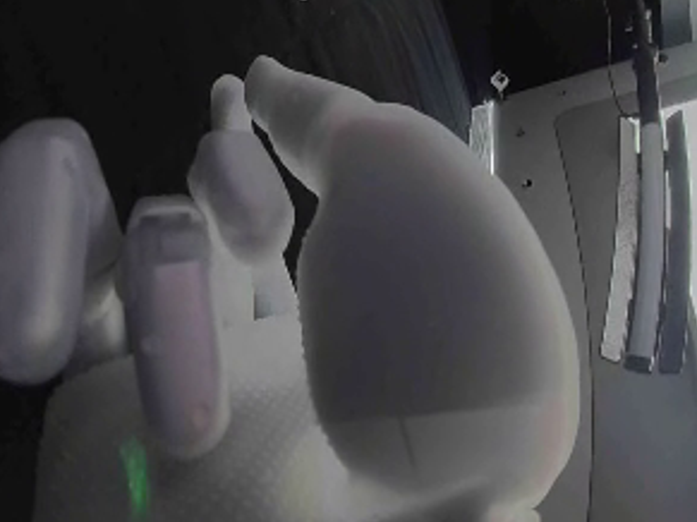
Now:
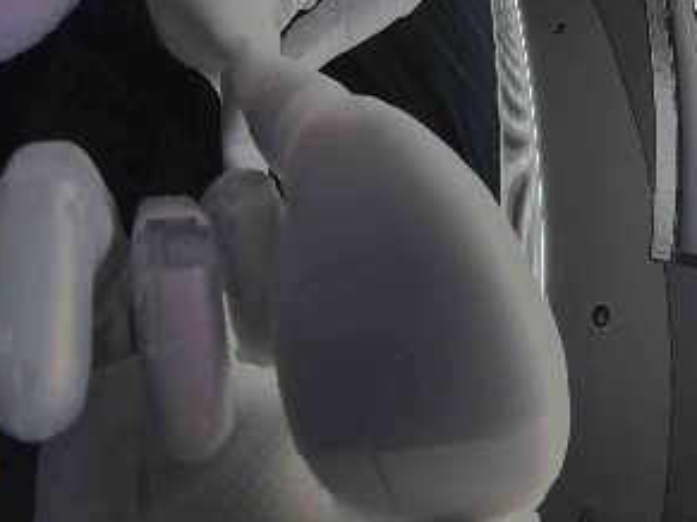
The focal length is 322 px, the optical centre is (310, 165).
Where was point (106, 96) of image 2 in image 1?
[118, 7]
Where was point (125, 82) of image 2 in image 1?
[140, 6]
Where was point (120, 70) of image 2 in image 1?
out of view
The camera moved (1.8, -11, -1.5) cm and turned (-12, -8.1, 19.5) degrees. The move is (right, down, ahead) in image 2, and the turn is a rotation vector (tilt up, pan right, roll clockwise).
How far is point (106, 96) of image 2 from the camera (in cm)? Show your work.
Match in image 1: (118, 7)
Lens distortion: too large to triangulate
Depth ≈ 49.2 cm
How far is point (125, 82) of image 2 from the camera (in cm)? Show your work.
Match in image 1: (140, 6)
Lens distortion: too large to triangulate
Depth ≈ 51.6 cm
